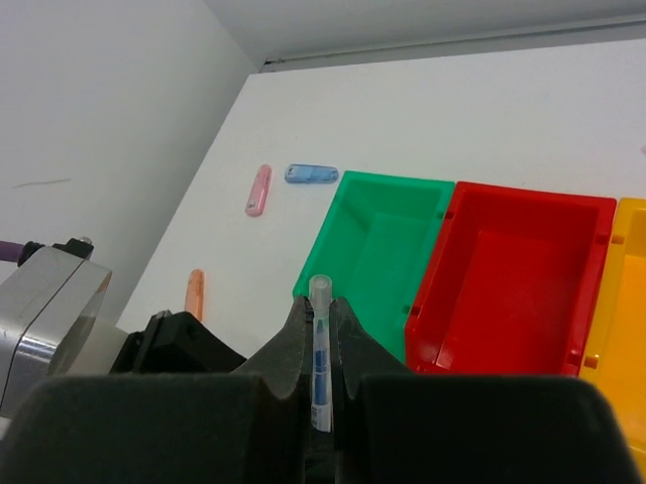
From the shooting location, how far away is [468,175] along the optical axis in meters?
0.437

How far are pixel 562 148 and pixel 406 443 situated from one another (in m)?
0.449

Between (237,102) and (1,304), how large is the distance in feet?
2.252

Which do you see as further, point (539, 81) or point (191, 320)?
point (539, 81)

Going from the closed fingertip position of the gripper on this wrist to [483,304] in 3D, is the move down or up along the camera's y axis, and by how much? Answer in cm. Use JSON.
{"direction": "down", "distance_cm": 3.2}

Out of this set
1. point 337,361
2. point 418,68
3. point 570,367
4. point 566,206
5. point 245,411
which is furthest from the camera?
point 418,68

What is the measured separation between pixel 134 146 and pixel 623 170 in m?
0.708

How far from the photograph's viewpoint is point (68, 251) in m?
0.136

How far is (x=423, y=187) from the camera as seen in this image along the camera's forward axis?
367 millimetres

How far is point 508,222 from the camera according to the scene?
0.363 metres

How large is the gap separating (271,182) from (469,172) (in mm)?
287

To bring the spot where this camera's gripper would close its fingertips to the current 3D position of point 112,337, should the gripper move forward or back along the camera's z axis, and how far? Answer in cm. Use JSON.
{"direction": "forward", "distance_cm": 2.2}

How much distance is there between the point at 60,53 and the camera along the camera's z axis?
58.5cm

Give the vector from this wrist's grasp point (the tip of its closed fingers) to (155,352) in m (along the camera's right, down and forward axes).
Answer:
(-0.072, 0.023, 0.020)

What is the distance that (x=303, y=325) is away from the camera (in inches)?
4.35

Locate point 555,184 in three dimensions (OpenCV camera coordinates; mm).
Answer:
(224, -60, 388)

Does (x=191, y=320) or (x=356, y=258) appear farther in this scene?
(x=356, y=258)

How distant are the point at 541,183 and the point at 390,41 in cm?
37.9

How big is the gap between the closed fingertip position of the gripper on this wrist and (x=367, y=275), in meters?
0.297

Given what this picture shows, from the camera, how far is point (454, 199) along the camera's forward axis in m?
0.343

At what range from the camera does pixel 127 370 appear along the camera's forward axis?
166 mm

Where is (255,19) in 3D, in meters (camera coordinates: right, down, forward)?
(-0.134, -0.417, 0.728)

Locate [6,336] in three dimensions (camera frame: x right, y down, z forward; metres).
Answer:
(-0.085, 0.024, 0.104)

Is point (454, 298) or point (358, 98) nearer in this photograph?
point (454, 298)

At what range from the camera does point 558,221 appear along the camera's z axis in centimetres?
32.4

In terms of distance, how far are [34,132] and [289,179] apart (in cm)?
38.6

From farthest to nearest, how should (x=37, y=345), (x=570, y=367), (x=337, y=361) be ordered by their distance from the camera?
1. (x=570, y=367)
2. (x=37, y=345)
3. (x=337, y=361)
